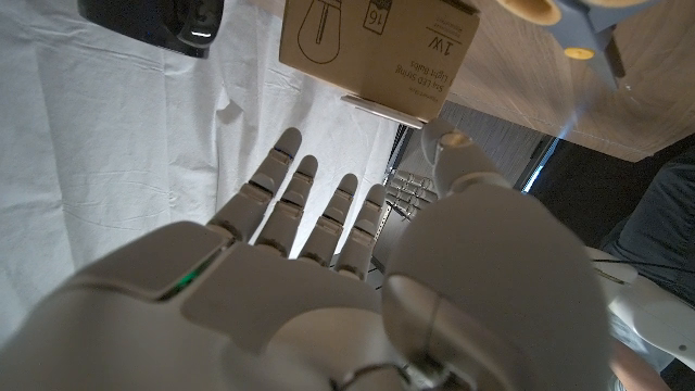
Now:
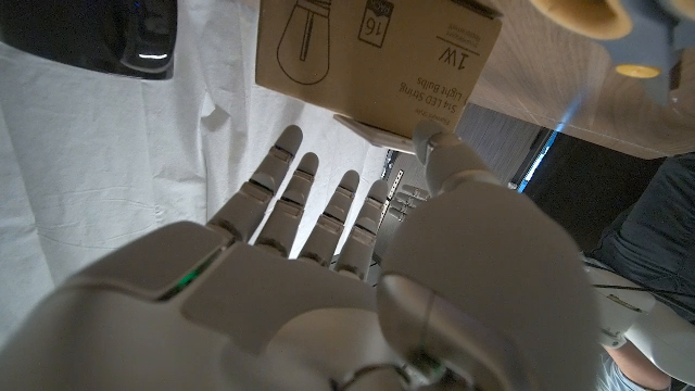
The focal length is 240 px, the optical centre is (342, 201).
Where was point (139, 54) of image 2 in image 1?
[192, 32]
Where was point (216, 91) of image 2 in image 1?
[231, 87]
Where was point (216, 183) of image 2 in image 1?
[227, 173]
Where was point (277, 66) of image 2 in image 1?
[297, 48]
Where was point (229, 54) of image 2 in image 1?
[245, 54]
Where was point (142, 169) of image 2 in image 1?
[160, 156]
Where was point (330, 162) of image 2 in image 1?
[334, 161]
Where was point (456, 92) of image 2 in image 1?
[443, 75]
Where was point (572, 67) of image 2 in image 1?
[544, 60]
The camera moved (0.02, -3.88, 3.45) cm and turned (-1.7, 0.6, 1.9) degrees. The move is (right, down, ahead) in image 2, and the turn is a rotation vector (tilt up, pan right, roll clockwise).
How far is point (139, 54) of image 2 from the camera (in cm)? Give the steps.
Match in image 1: (192, 32)
Lens distortion: small, but non-square pixels can throw off triangulation
Depth ≈ 13.6 cm
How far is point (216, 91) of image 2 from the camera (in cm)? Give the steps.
Match in image 1: (231, 87)
Lens distortion: small, but non-square pixels can throw off triangulation
Depth ≈ 58.7 cm
